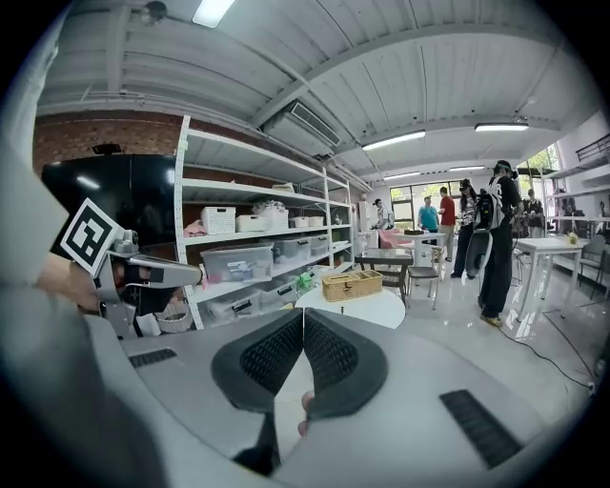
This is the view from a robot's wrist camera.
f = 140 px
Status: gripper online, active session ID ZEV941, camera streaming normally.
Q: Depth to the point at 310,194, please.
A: 2.99 m
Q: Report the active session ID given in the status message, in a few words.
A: ZEV941
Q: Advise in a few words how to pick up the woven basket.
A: Grip its rim gently and keep it level.
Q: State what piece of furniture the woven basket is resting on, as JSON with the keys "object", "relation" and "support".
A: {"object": "woven basket", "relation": "on", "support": "white round table"}
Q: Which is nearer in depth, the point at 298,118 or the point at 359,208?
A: The point at 298,118
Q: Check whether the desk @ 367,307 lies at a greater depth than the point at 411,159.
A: No
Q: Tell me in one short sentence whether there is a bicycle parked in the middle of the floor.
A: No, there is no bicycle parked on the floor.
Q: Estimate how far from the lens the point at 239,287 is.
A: 1.13 m
